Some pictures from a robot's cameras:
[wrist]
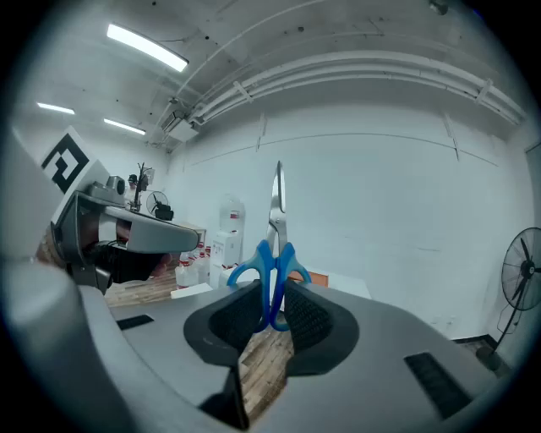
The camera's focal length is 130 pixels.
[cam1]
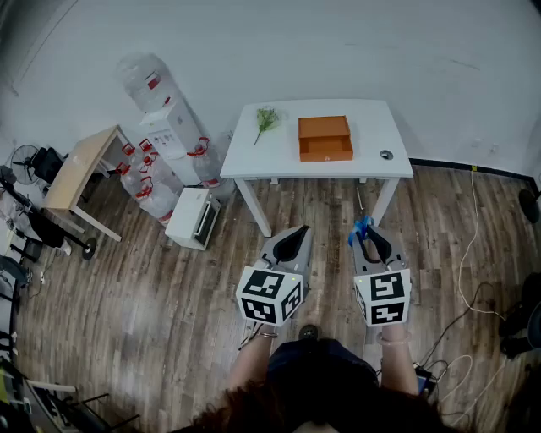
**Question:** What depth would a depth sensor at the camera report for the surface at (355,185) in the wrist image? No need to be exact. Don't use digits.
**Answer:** One hundred eight centimetres.

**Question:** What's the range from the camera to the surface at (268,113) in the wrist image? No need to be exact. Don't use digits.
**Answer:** One hundred seventy centimetres.

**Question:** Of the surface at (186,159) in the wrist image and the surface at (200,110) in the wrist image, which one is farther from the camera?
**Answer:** The surface at (186,159) in the wrist image.

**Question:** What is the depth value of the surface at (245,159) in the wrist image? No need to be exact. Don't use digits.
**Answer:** One hundred eighty-two centimetres.

